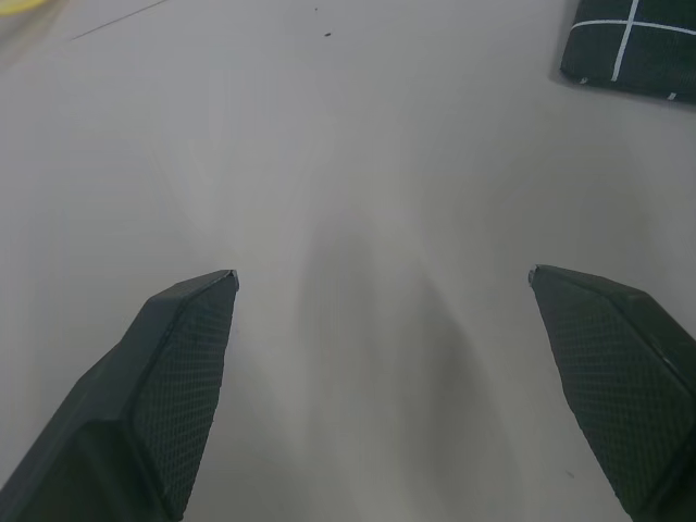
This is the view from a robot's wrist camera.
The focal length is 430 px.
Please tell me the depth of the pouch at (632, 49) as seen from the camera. 7.1 inches
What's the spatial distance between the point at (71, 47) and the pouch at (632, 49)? 10.7 inches
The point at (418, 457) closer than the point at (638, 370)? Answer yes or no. no
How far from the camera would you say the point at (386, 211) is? 6.0 inches
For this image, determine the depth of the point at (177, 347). 2.7 inches
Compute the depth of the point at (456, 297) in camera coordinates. 5.3 inches
